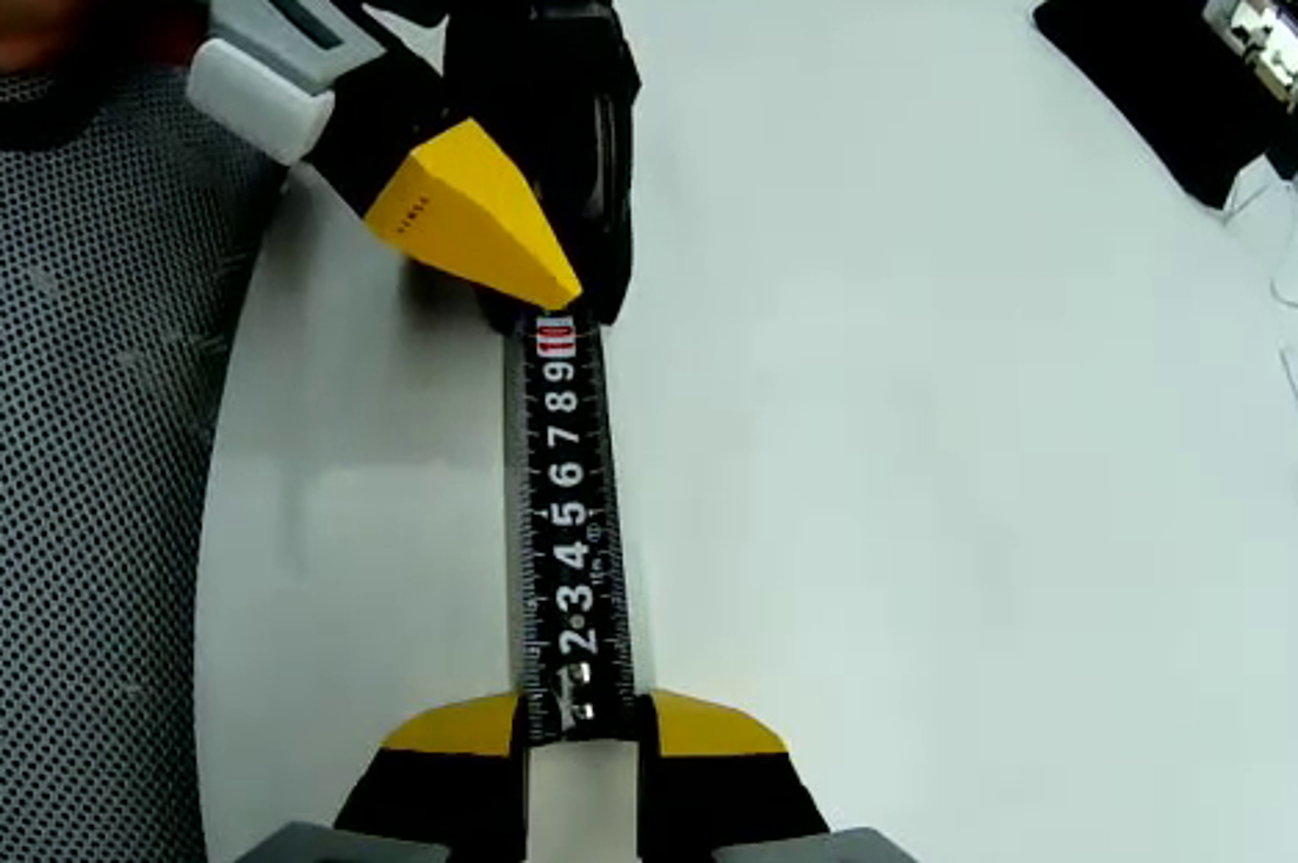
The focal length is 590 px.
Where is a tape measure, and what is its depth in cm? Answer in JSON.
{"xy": [574, 648], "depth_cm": 10.9}
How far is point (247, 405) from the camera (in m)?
0.160
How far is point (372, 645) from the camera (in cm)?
12.9
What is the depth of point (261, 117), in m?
0.090
